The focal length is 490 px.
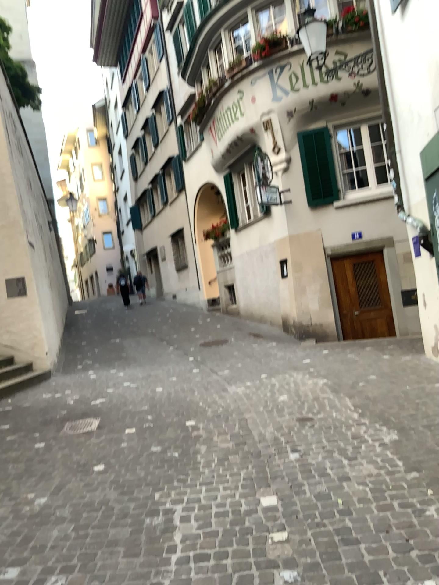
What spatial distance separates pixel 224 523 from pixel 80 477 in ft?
4.46

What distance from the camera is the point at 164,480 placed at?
3365 mm

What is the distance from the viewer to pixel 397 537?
92.6 inches

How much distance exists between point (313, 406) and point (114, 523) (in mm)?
2490

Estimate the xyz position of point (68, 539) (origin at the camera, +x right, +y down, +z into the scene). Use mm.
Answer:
(-821, 1388, 2674)

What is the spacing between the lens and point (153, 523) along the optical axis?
9.06 ft

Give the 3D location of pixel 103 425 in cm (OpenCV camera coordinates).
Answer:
(-116, 140, 491)

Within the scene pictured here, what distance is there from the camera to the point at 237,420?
469cm

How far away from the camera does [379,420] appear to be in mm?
4047

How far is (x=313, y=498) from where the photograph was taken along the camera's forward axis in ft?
9.28

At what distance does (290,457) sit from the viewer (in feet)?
11.6

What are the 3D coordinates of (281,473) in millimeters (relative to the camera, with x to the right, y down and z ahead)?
(419, 1249, 3258)

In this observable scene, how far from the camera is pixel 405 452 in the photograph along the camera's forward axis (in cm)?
331

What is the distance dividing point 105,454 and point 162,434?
0.62 metres

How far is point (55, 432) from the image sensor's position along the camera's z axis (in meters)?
4.84
